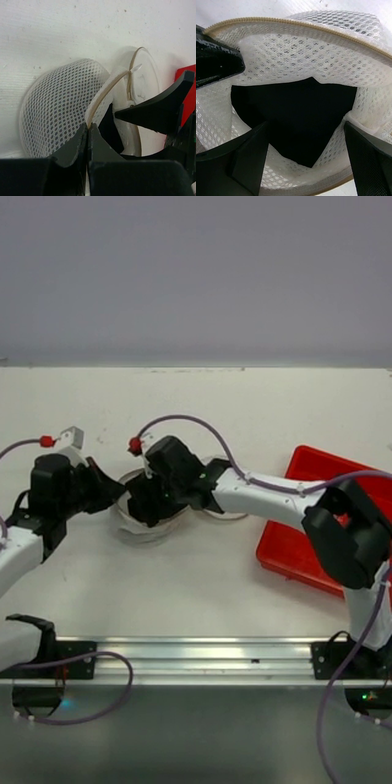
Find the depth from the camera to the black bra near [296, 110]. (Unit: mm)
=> 158 mm
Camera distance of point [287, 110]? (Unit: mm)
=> 159 mm
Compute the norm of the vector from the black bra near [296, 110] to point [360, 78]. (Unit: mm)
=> 69 mm
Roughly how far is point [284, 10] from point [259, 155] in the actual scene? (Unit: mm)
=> 157 mm
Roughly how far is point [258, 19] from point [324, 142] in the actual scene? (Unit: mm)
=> 122 mm
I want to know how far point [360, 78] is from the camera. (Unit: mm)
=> 112 mm
